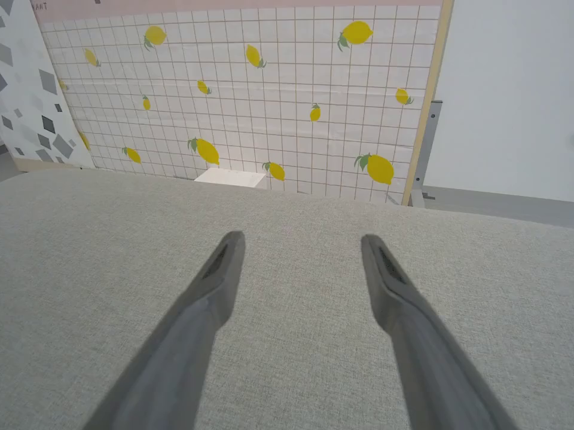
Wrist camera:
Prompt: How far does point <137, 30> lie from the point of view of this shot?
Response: 87.7 cm

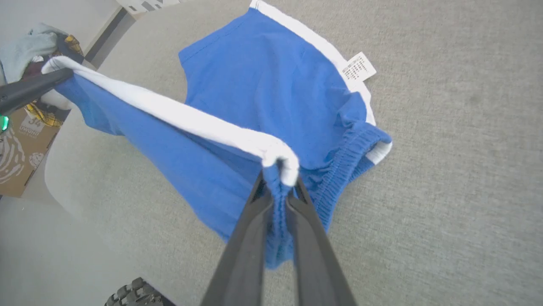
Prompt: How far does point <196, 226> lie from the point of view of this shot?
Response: 21.9 cm

